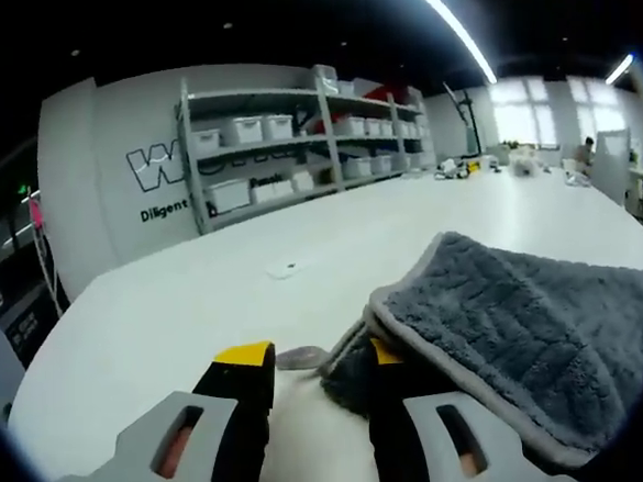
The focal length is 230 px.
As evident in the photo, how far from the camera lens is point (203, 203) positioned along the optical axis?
1.682 metres

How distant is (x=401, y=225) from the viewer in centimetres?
40.9

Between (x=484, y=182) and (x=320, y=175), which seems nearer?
(x=484, y=182)

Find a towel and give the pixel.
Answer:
(510,328)

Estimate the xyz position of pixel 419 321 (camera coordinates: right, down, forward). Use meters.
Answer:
(0.045, 0.036, 0.095)

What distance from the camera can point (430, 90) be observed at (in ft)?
14.346

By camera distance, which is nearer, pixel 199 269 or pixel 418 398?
pixel 418 398

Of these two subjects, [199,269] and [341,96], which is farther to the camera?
[341,96]

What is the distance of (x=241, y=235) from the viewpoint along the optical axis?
0.615 metres

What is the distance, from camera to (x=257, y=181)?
2600 millimetres

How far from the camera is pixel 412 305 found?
0.349ft

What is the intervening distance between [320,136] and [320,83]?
0.676 metres

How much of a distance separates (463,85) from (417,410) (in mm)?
6548

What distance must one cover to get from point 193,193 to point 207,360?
2385 millimetres

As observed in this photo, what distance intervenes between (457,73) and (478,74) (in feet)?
2.010

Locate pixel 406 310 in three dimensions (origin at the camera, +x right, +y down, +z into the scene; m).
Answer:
(0.040, 0.033, 0.103)

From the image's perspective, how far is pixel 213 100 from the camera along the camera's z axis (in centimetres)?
169.4

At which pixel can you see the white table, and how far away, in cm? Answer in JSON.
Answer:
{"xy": [180, 306], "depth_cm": 25.4}

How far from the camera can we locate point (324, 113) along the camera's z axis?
230.2 cm
